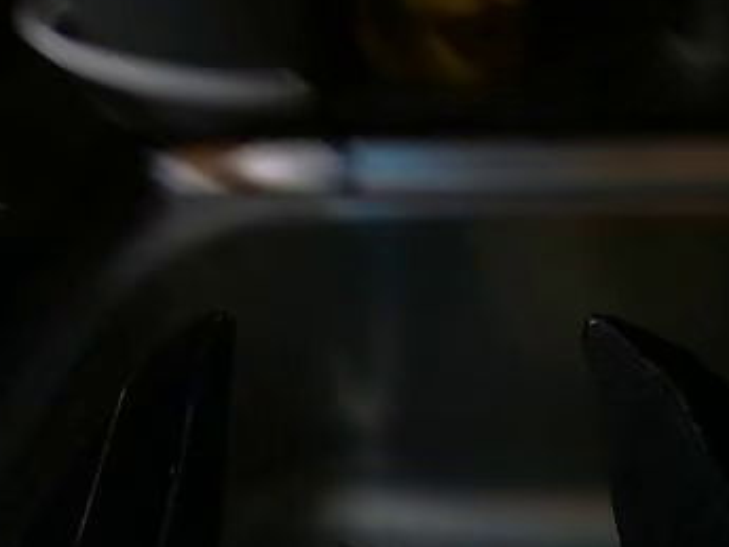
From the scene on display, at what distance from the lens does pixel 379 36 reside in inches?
16.40

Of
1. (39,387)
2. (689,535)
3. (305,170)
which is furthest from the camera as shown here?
(305,170)

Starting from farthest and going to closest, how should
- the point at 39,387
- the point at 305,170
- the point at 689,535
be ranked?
1. the point at 305,170
2. the point at 39,387
3. the point at 689,535

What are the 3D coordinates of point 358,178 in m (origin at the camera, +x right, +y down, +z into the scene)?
(-0.003, -0.043, 0.382)

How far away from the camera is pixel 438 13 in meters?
0.403

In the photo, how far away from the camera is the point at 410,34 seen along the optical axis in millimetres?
411

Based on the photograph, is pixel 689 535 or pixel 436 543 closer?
pixel 689 535

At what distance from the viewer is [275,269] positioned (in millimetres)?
384

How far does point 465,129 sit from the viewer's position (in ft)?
1.242

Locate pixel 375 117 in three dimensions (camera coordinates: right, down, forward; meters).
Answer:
(0.004, -0.071, 0.386)

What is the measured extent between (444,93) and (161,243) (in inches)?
5.65

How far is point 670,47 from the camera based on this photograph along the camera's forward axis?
1.257 feet

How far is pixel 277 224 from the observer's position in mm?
381

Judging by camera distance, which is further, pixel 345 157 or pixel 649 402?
pixel 345 157

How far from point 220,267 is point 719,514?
12.28 inches

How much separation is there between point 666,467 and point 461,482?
36.7 cm

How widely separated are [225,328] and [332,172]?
289mm

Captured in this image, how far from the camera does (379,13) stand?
0.414 m

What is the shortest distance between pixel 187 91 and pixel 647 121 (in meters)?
0.193

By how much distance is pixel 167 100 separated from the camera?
364 millimetres

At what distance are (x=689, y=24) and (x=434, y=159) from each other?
12.6 centimetres

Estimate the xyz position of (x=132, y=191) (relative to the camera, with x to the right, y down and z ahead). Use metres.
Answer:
(-0.104, -0.037, 0.378)

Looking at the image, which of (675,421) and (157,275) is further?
(157,275)
